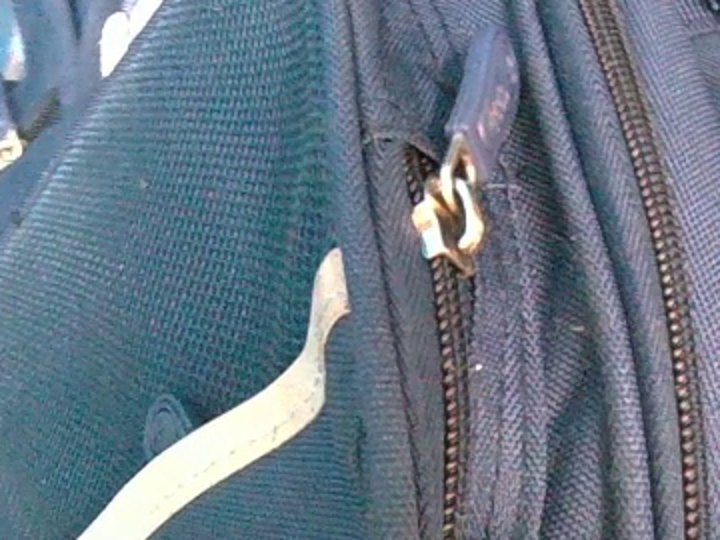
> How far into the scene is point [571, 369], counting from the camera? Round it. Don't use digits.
four inches
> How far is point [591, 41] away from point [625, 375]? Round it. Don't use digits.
two inches
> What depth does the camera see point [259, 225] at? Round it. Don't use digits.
five inches
